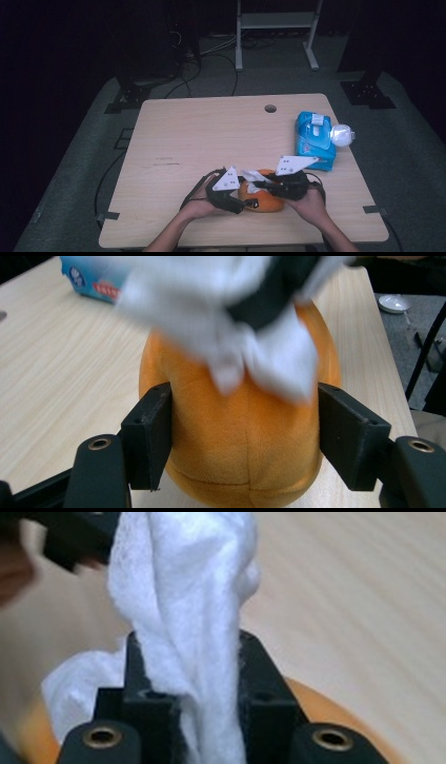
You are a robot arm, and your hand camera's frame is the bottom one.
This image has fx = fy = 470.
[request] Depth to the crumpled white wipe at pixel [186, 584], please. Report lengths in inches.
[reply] roughly 3 inches
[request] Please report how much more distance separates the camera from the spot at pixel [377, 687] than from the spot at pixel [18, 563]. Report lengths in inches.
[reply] roughly 3 inches
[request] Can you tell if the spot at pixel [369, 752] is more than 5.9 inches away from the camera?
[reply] no
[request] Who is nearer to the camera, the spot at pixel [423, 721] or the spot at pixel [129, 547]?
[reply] the spot at pixel [129, 547]
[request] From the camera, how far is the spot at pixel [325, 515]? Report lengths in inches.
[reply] roughly 14 inches
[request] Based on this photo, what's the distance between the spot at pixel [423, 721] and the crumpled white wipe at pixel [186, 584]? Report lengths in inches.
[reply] roughly 8 inches
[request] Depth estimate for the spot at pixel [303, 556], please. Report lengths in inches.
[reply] roughly 13 inches
